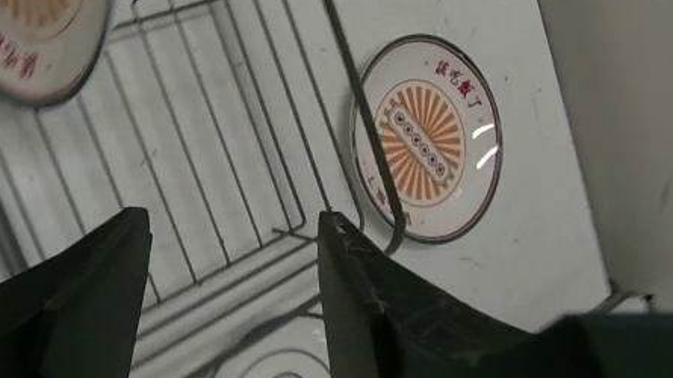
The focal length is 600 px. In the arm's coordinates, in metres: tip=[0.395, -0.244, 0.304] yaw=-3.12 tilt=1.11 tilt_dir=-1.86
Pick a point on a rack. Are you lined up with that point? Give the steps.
Rack: at (200, 124)
Spot straight below the gripper: (19, 231)
Error right in the picture ~ 0.129 m
Error up in the picture ~ 0.084 m
Picture right, in the arm's axes = (cos(yaw), sin(yaw)) = (cos(-3.12), sin(-3.12)) = (-1.000, -0.022)
Picture up, in the arm's axes = (-sin(yaw), cos(yaw)) = (0.022, -1.000)
Move = error right * picture right + error up * picture up = 0.129 * (-1.000, -0.022) + 0.084 * (0.022, -1.000) = (-0.127, -0.087) m
Target = tip + move = (0.395, -0.244) + (-0.127, -0.087) = (0.268, -0.331) m
Distance to move = sqrt((-0.127)**2 + (-0.087)**2) = 0.154 m
Lined up (within 0.02 m)? 0.154 >= 0.02, so no
